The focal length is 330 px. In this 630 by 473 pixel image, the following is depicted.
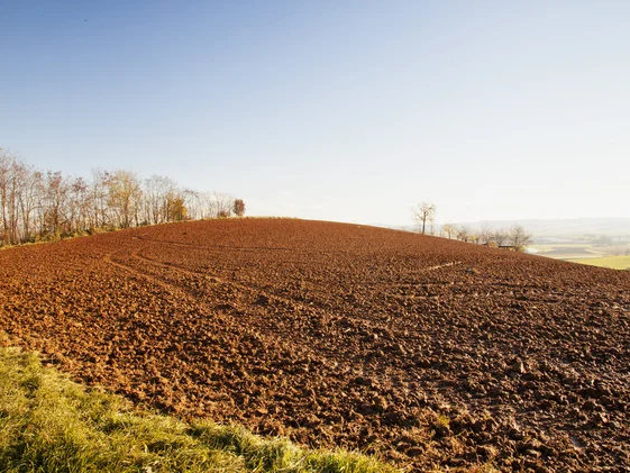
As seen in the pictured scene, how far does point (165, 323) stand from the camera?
729 cm

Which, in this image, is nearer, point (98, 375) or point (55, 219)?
point (98, 375)

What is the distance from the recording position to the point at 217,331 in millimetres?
6839

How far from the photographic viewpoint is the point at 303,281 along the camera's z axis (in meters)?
11.8

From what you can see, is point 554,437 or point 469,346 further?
point 469,346

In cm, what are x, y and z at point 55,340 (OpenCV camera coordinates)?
(-488, 197, 610)

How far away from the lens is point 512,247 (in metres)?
42.0

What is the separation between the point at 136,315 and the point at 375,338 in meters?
5.54

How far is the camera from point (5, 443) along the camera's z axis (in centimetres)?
273

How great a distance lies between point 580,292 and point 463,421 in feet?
30.3

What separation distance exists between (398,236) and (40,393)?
29.6m

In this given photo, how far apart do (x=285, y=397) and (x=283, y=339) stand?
2.13 meters

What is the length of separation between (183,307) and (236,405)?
191 inches

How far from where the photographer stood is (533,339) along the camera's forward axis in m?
6.56

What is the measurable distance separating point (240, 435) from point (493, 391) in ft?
11.7

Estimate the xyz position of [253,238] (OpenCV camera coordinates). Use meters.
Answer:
(-4.69, 0.19, 24.93)

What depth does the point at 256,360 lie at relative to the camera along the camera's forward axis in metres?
5.59

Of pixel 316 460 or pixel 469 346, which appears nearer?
pixel 316 460

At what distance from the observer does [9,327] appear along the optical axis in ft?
21.6

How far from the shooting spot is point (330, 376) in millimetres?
5089

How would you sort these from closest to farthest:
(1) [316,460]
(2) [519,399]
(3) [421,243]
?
(1) [316,460]
(2) [519,399]
(3) [421,243]

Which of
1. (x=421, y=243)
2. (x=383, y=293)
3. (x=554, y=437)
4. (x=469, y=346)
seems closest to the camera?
(x=554, y=437)

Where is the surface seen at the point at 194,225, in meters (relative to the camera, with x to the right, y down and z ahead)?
(-11.82, -1.07, 32.19)
